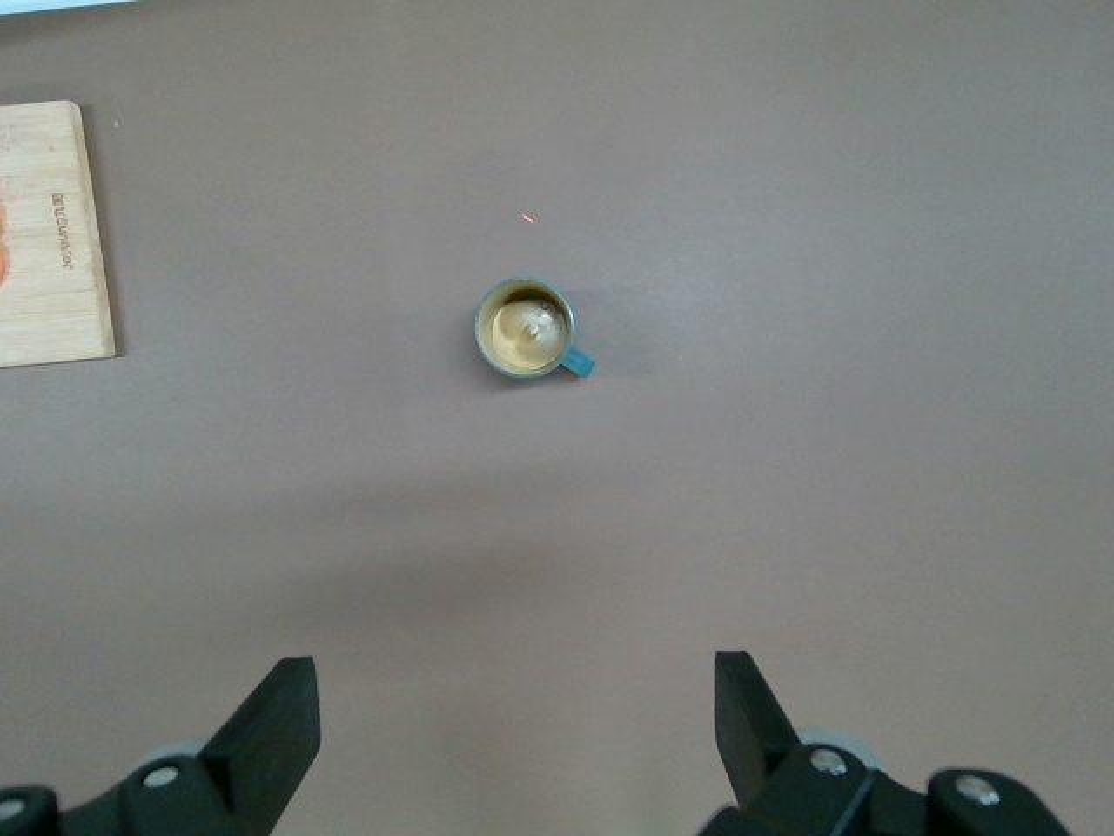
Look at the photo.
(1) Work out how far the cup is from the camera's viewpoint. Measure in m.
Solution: Roughly 0.649 m from the viewpoint.
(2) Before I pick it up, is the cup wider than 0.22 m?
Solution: nope
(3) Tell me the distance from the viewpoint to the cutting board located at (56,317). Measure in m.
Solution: That's 0.643 m.
